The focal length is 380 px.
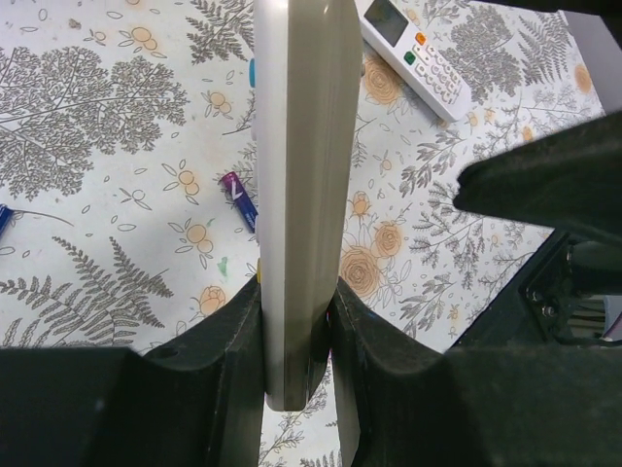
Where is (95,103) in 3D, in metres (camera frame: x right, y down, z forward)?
(-0.123, -0.079, 0.224)

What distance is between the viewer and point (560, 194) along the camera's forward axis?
68 millimetres

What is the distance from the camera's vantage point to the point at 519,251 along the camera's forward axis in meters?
0.400

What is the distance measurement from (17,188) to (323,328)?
0.617ft

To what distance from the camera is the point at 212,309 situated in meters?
0.242

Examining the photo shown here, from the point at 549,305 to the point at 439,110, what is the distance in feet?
0.793

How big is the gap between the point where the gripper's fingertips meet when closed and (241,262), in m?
0.113

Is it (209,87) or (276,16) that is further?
(209,87)

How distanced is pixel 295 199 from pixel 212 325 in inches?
1.50

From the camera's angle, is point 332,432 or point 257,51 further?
point 332,432

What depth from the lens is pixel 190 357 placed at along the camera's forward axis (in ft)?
0.235

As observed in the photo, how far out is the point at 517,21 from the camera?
451mm

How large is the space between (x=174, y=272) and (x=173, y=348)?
0.542 feet

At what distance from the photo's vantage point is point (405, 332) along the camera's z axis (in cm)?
31.4

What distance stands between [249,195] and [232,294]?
68 millimetres

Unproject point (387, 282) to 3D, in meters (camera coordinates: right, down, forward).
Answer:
(0.068, 0.037, 0.311)

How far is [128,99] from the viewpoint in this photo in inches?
9.18

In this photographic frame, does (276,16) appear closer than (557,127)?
Yes

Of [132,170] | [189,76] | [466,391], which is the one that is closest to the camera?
[466,391]

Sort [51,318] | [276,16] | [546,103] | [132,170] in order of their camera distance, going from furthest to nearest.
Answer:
1. [546,103]
2. [132,170]
3. [51,318]
4. [276,16]

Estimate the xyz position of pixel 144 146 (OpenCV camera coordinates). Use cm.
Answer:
(-9.8, -5.6, 23.4)

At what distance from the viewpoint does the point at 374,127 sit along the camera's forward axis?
12.75 inches

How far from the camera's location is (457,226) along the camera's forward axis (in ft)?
1.176

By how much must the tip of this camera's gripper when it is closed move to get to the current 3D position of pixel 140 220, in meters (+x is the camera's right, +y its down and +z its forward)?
(-0.097, -0.028, 0.079)

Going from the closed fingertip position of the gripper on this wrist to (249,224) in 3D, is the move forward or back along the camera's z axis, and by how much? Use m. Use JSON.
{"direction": "forward", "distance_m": 0.105}

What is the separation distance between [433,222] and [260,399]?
272 mm

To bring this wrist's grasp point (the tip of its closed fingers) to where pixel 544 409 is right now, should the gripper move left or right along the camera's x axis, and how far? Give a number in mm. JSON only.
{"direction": "right", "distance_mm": 21}
